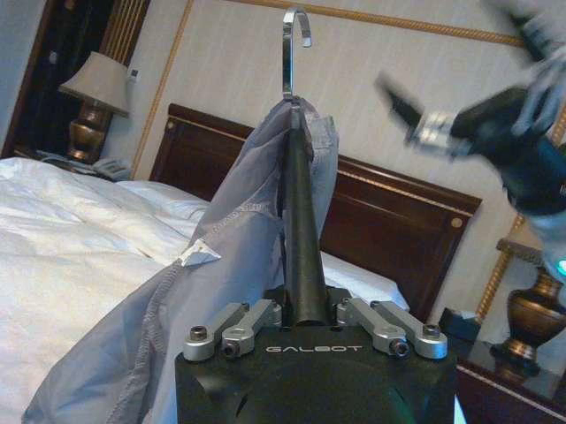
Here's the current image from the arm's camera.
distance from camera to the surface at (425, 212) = 1.71 m
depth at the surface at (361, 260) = 1.82 m
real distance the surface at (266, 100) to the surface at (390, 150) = 0.82 m
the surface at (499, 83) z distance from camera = 1.68 m
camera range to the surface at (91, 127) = 2.34 m
